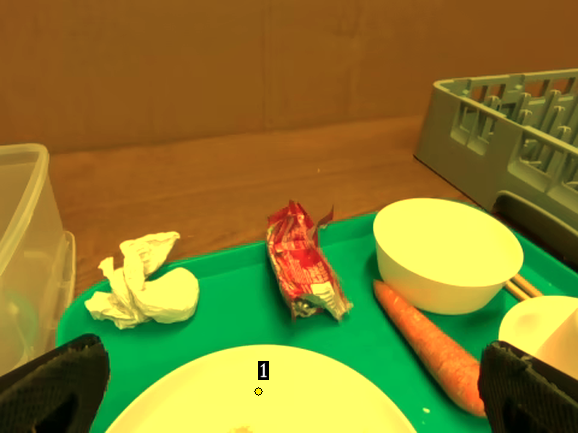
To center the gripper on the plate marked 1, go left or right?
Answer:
left
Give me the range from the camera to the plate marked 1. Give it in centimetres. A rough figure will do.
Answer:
25 cm
